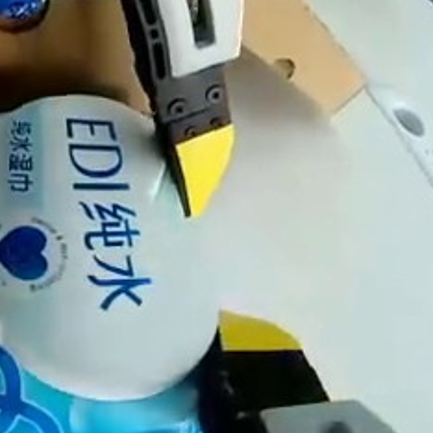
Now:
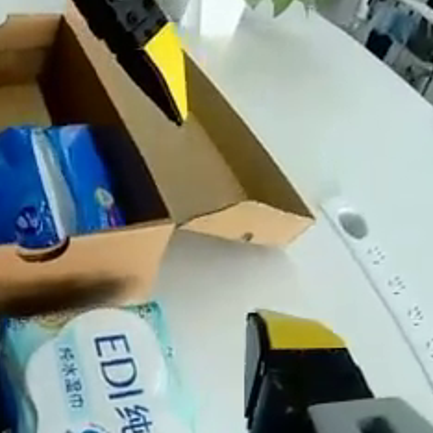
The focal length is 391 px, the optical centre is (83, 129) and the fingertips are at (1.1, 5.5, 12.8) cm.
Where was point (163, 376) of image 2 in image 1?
[160, 178]
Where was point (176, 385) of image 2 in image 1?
[178, 196]
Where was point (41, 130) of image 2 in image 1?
out of view
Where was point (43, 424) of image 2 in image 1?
out of view
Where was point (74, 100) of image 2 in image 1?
out of view
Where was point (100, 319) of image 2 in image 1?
[82, 103]
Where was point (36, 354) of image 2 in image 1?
out of view
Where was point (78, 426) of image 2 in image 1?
[13, 218]
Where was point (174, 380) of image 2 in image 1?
[176, 188]
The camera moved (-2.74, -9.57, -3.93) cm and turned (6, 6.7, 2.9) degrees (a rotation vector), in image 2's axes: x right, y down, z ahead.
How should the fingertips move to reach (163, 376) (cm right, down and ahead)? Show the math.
In image 1: (160, 178)
Lens distortion: too large to triangulate
Depth ≈ 16.6 cm
Right of the camera ≈ 4.0 cm
Down from the camera ≈ 12.4 cm
From the fingertips = (right, down, depth) − fingertips = (4.0, 12.4, 16.6) − (1.1, 5.5, 12.8) = (2.9, 6.9, 3.8) cm
Would the fingertips close on that exact spot? no
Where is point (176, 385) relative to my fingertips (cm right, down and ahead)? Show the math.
In image 1: (178, 196)
Lens distortion: too large to triangulate
Depth ≈ 16.7 cm
Right of the camera ≈ 4.8 cm
Down from the camera ≈ 13.3 cm
From the fingertips = (right, down, depth) − fingertips = (4.8, 13.3, 16.7) − (1.1, 5.5, 12.8) = (3.7, 7.8, 3.9) cm
Would the fingertips close on that exact spot? no
